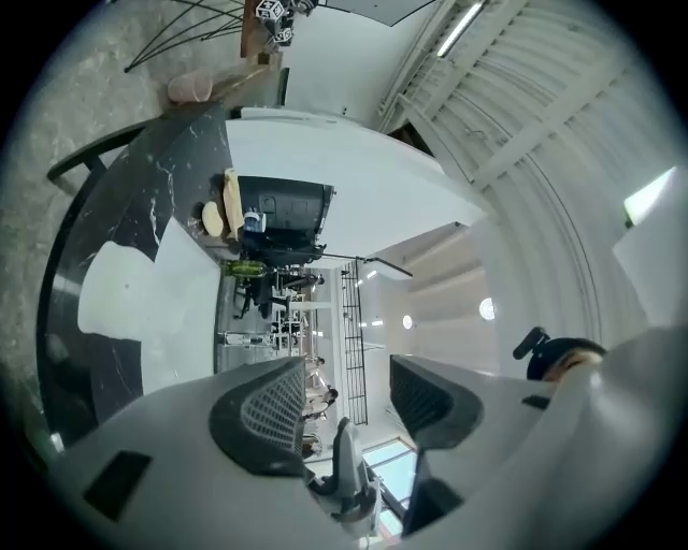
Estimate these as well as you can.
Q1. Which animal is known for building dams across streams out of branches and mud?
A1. The beaver is known for building dams across streams.

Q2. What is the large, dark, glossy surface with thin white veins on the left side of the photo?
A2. It is a tabletop with a marble-like pattern.

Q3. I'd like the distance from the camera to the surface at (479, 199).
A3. Roughly 1.22 m from the viewpoint.

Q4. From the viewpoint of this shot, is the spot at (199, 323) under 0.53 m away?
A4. Yes.

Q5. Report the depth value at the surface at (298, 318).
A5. 5.79 m.

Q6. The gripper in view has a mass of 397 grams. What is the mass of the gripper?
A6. 397 grams

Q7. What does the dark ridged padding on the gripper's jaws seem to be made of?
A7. It seems to be made of rubber or a rubbery plastic.

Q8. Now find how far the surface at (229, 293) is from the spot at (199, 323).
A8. 0.21 m

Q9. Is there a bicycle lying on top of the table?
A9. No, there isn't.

